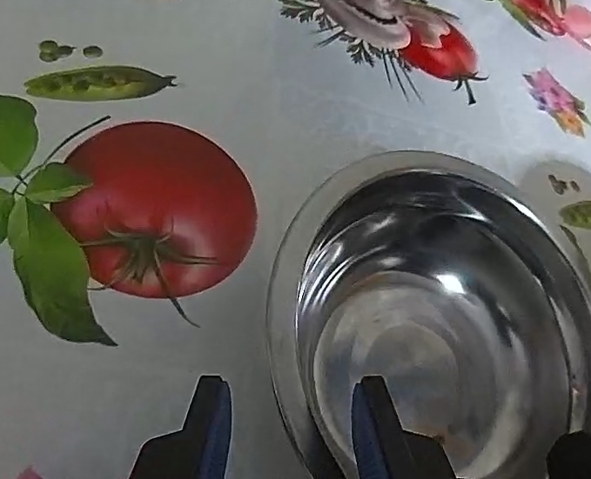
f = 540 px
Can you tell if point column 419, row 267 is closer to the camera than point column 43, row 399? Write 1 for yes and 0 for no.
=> 0
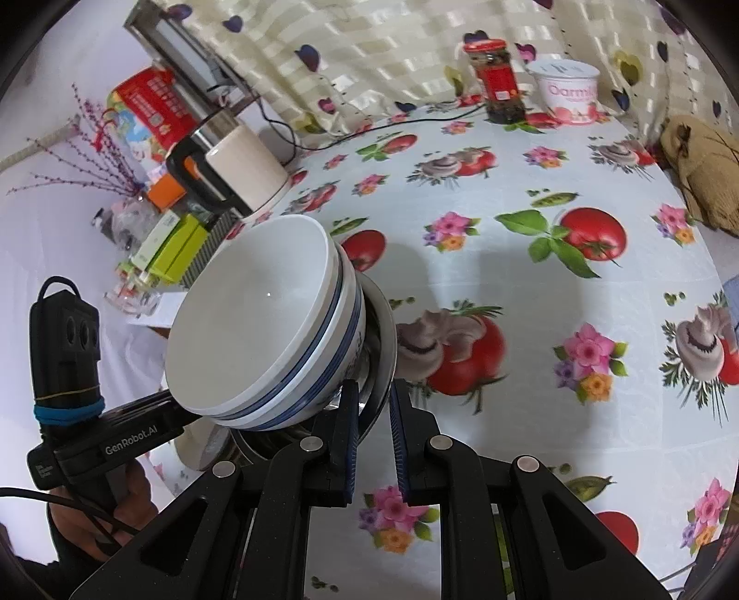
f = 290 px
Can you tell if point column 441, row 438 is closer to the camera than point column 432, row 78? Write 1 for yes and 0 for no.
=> 1
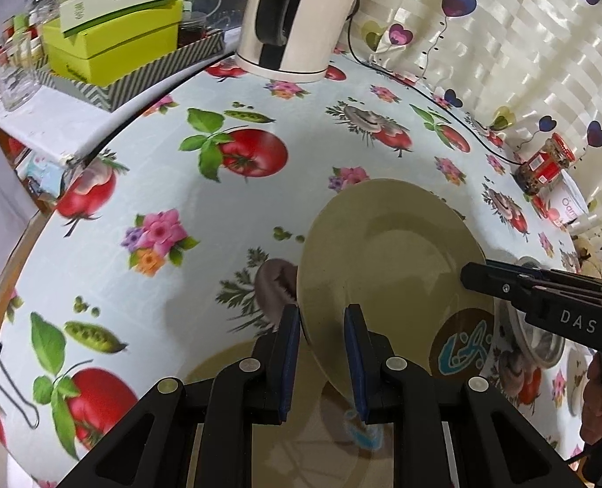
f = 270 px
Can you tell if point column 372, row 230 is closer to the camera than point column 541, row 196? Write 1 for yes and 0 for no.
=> 1
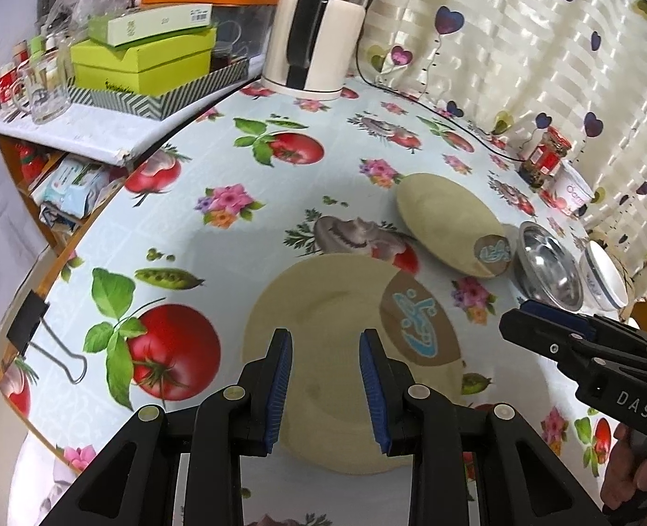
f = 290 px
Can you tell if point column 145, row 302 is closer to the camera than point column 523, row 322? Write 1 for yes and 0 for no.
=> 0
